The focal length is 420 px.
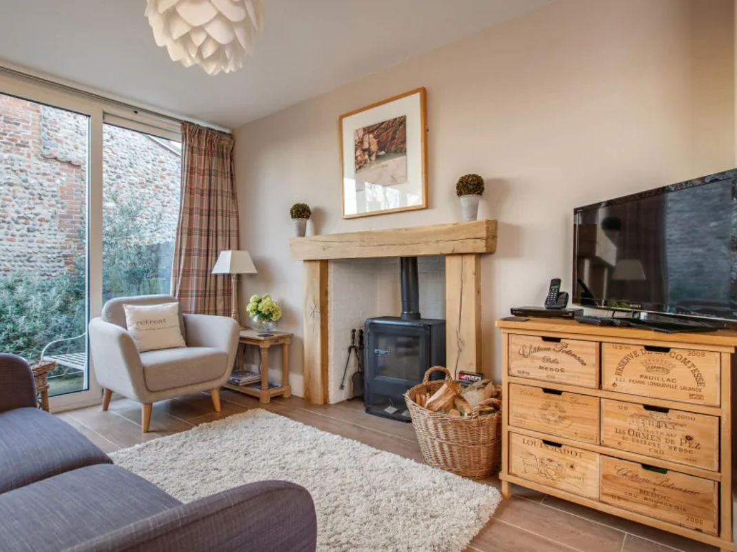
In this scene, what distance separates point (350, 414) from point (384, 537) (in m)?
1.44

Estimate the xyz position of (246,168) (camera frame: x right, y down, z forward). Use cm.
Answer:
(-116, -102, 399)

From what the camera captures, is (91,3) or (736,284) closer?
(736,284)

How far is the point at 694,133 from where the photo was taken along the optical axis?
78.5 inches

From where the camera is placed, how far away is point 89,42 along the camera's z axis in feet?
8.42

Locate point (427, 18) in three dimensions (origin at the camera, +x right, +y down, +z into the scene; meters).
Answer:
(0.34, -1.48, 2.45)

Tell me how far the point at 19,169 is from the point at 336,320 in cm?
250

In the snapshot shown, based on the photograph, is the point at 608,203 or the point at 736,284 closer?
the point at 736,284

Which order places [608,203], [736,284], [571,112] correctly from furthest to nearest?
[571,112], [608,203], [736,284]

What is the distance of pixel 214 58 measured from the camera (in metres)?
1.55

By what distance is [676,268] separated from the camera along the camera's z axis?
1628 mm

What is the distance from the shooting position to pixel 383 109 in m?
3.00

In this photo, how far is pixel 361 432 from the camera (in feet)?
8.66

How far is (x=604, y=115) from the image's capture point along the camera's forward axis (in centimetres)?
221

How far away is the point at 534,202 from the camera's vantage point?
241 cm

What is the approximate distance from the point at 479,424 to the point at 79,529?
5.35 ft

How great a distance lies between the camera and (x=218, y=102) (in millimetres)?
3482

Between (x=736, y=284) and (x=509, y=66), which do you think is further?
(x=509, y=66)

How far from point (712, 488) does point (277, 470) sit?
5.72 feet

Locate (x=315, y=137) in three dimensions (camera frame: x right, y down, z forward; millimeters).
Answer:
(-439, -1130, 3447)

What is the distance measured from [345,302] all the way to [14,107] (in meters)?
2.74

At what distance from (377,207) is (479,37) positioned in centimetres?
122

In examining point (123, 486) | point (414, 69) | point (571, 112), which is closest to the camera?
point (123, 486)
